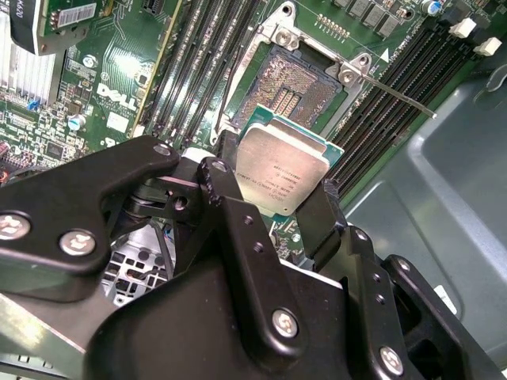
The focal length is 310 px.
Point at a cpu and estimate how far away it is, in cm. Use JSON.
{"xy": [281, 168], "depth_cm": 14.5}
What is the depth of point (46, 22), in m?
0.121
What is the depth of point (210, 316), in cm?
6.4
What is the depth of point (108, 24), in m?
0.182
